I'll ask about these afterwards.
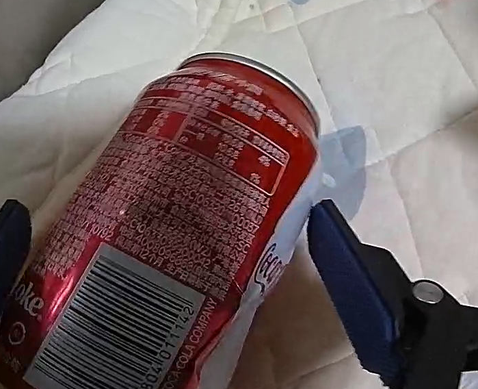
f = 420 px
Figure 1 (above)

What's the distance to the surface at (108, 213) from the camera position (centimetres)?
9.3

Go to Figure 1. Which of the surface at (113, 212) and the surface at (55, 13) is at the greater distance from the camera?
surface at (55, 13)

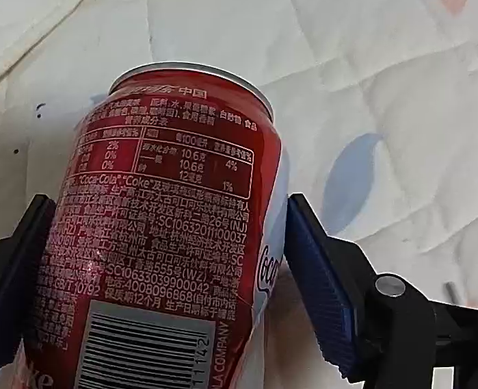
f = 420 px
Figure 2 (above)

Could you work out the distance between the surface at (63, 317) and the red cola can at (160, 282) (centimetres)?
2.1

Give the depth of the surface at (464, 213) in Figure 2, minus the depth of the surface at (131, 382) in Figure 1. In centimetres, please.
7.7

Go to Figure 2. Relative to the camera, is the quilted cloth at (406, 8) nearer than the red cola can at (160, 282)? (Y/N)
N.

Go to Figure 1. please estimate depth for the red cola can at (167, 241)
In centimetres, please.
9.2

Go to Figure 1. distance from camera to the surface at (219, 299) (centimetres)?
9.3

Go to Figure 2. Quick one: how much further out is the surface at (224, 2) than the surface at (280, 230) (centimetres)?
9.6

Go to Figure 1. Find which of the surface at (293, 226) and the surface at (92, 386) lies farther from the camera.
surface at (293, 226)

